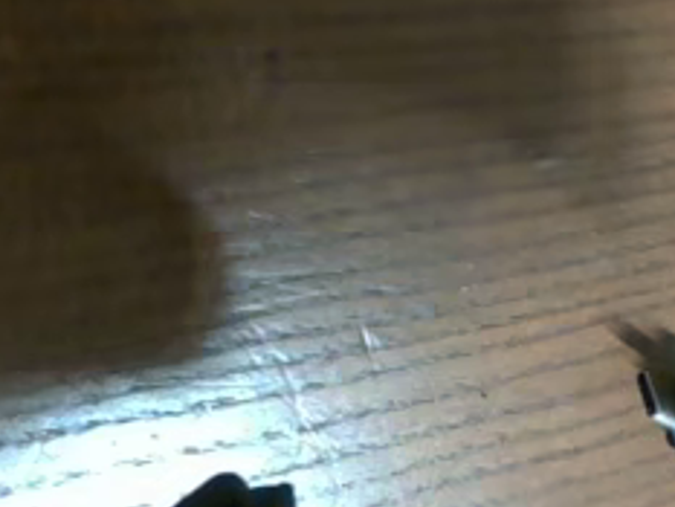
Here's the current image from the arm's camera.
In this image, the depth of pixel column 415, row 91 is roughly 5 inches.
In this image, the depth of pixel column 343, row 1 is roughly 4 inches.
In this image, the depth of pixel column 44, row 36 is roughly 4 inches.
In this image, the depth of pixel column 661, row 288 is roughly 5 inches.
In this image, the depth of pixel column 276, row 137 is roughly 4 inches.
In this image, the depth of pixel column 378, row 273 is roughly 5 inches.
